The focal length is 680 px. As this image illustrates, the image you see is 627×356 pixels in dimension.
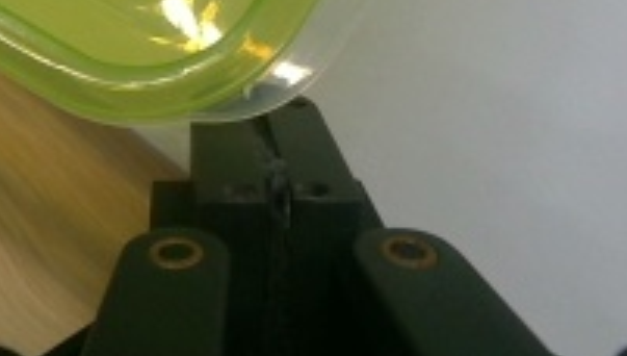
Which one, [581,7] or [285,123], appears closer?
[285,123]

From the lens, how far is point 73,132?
0.503 ft

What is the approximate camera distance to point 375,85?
166 mm

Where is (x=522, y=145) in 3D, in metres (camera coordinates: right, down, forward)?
(0.046, -0.008, 0.163)

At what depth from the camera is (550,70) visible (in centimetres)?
16.6

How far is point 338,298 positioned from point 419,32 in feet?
0.34

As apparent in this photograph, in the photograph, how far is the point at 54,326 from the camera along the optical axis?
141mm

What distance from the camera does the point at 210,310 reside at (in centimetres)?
6.5

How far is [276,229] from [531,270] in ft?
0.30

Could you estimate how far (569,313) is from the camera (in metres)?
0.16

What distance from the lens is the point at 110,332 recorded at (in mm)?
60

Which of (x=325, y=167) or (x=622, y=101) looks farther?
(x=622, y=101)

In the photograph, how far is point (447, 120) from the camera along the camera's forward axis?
0.16 meters

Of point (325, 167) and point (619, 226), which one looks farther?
point (619, 226)

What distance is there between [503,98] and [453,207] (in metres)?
0.03

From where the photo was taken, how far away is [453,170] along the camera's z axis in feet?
0.53

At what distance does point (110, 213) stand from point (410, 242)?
9.0cm

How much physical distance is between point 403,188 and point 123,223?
64 mm

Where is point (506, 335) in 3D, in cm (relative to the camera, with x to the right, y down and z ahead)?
(1.6, 1.4, 6.5)

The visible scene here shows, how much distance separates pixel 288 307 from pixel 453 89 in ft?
0.32

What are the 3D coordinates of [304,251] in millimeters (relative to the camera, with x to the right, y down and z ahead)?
(-1, 8, 81)
